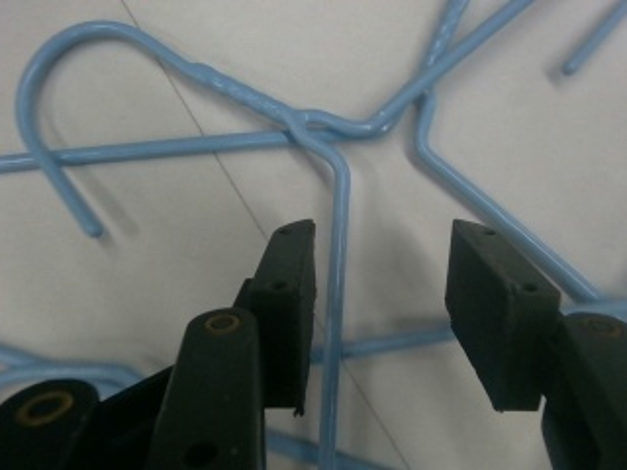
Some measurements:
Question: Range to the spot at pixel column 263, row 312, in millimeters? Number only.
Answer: 72

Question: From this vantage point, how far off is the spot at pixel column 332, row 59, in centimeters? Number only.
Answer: 13.0

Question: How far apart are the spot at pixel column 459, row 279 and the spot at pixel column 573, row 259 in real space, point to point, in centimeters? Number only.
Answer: 6.0

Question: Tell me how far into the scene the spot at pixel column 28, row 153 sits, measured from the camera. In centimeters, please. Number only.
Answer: 13.2

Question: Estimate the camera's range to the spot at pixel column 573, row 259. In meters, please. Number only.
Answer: 0.125

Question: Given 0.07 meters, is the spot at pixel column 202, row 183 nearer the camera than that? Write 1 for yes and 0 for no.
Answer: 0

